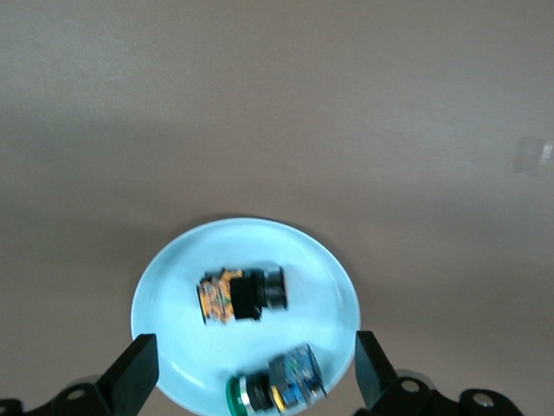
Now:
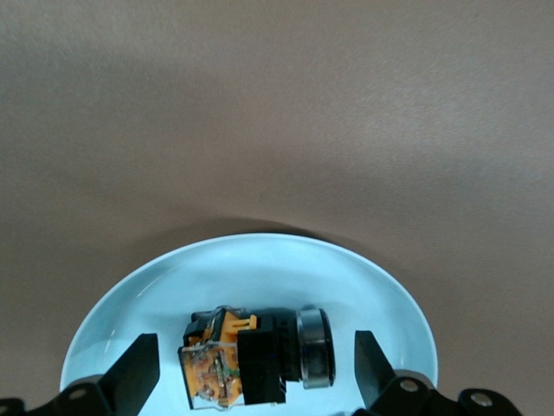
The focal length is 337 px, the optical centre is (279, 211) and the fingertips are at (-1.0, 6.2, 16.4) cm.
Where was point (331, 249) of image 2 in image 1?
[287, 229]
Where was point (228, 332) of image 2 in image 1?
[225, 278]
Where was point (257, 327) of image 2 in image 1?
[242, 275]
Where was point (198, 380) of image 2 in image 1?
[208, 305]
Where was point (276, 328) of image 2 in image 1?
[253, 276]
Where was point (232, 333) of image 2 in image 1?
[227, 279]
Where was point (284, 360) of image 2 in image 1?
[257, 294]
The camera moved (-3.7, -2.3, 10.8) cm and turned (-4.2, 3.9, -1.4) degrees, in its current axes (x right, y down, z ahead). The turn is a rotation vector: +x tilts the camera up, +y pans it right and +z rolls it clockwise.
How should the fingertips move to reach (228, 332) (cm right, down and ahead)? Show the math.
In image 1: (225, 278)
Lens distortion: small
Without the rotation = (225, 278) rotated by (4.2, -3.9, 1.4) degrees = (201, 252)
Parallax in y = 252 - 332 = -80 px
Pixels from centre = 252 - 211 = 41 px
Depth = (focal length * move down - pixels from centre * move ahead) / parallax = (337 * (-2.3) - 41 * 10.8) / (-80) = (-775.1 - 442.8) / (-80) = -1217.9 / (-80) = 15.2 cm
Right of the camera = (x - centre x) * depth / focal length = (228 - 279) * 15.2 / 337 = -2.3 cm
Down from the camera = (y - centre y) * depth / focal length = (332 - 211) * 15.2 / 337 = 5.5 cm
From the fingertips = (right, down, depth) - fingertips = (-2.3, 5.5, 15.2) - (-1.0, 6.2, 16.4) = (-1.3, -0.7, -1.2) cm
Between the fingers? yes
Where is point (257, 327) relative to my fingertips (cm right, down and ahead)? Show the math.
In image 1: (242, 275)
Lens distortion: small
Without the rotation = (242, 275) rotated by (4.2, -3.9, 1.4) degrees = (218, 249)
Parallax in y = 249 - 327 = -78 px
Pixels from centre = 249 - 211 = 38 px
Depth = (focal length * move down - pixels from centre * move ahead) / parallax = (337 * (-2.3) - 38 * 10.8) / (-78) = (-775.1 - 410.4) / (-78) = -1185.5 / (-78) = 15.2 cm
Right of the camera = (x - centre x) * depth / focal length = (257 - 279) * 15.2 / 337 = -1.0 cm
Down from the camera = (y - centre y) * depth / focal length = (327 - 211) * 15.2 / 337 = 5.2 cm
From the fingertips = (right, down, depth) - fingertips = (-1.0, 5.2, 15.2) - (-1.0, 6.2, 16.4) = (0.0, -1.0, -1.2) cm
Between the fingers? maybe
